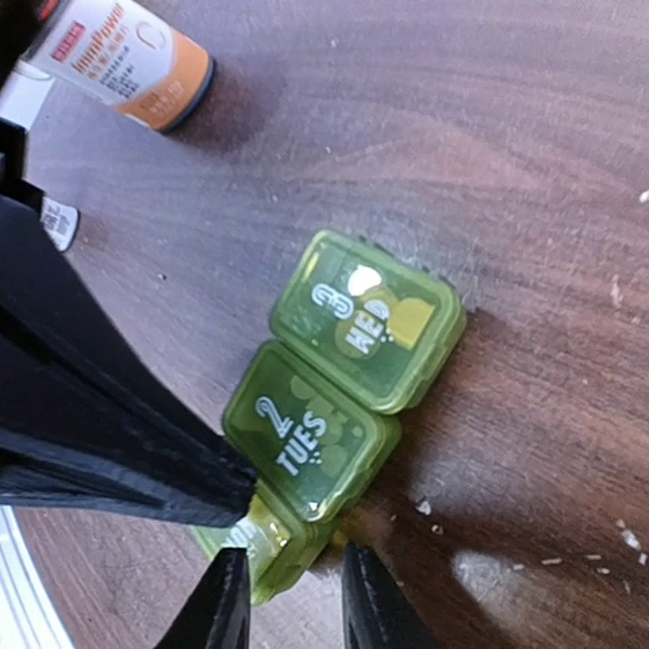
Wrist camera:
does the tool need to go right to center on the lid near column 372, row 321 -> yep
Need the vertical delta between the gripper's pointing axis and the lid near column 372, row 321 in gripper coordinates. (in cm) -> up: 4.8 cm
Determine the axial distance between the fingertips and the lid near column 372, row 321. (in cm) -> 2.6 cm
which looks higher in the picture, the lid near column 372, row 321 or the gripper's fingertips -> the lid near column 372, row 321
